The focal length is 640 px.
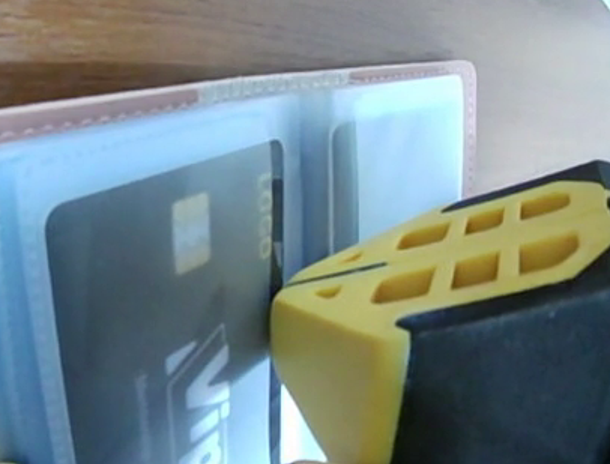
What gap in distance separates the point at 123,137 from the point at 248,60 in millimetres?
38

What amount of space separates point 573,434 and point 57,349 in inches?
2.88

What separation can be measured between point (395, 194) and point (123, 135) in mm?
76

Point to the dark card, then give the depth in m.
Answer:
(144, 371), 0.091 m

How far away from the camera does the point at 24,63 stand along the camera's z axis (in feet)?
0.26

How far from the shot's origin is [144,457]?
9.5 cm

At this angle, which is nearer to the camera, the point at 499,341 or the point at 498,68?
the point at 499,341

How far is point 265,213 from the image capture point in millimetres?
108

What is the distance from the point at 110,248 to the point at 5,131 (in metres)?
0.02

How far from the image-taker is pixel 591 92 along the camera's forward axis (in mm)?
275

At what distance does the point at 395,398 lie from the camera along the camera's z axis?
3.31 inches

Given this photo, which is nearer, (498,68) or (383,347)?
(383,347)

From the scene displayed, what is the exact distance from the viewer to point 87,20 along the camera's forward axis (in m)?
0.09

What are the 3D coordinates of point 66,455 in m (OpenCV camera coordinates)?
(-0.032, 0.033, 0.081)

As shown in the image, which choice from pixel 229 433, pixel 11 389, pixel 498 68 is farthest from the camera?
pixel 498 68

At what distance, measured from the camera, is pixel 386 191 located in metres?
0.14

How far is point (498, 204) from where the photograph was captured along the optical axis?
0.11m

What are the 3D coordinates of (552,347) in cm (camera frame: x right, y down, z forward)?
(3.3, 1.6, 7.7)
